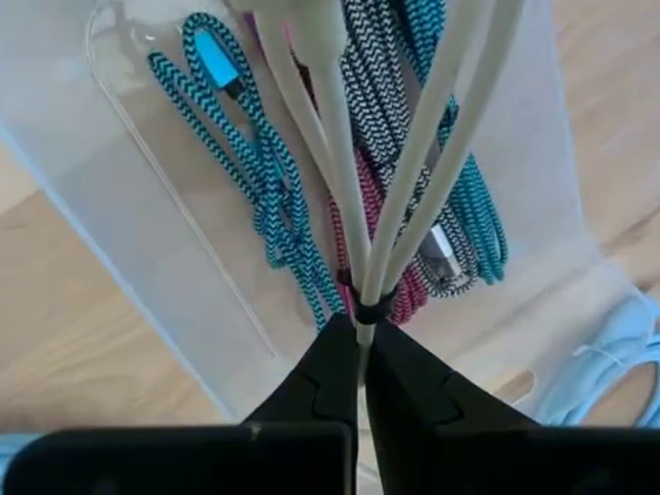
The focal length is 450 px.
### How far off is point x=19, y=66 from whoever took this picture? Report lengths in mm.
The picture puts point x=19, y=66 at a depth of 139 millimetres.

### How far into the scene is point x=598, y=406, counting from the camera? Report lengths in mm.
The camera sees point x=598, y=406 at a depth of 315 millimetres.

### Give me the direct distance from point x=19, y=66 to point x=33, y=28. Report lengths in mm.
The actual distance between point x=19, y=66 and point x=33, y=28 is close to 13 millimetres.

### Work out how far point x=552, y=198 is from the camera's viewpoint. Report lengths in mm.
The distance from the camera to point x=552, y=198 is 232 millimetres.

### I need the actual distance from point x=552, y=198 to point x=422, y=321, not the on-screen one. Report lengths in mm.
The Euclidean distance from point x=552, y=198 to point x=422, y=321 measures 92 millimetres.

